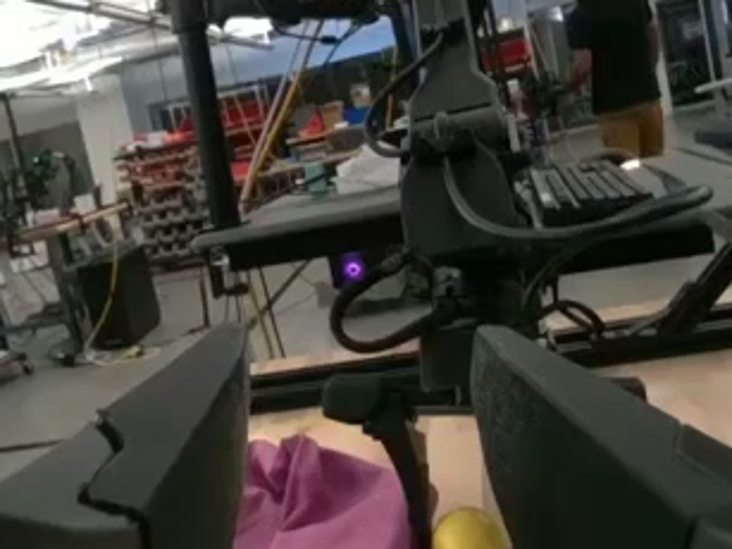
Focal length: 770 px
Pixel (75, 158) or pixel (94, 323), which one's closer? -> Pixel (94, 323), I think.
Pixel (51, 480) or pixel (184, 330), which one's closer? -> Pixel (51, 480), I think.
Pixel (301, 447) or pixel (168, 430), which one's closer? -> Pixel (168, 430), I think.
How far is pixel (420, 142) from where the picture was taken, in inches? -> 15.6in.
Say how far pixel (184, 330) is from pixel (94, 323). Give it in inches. -> Around 20.2in, point to point.
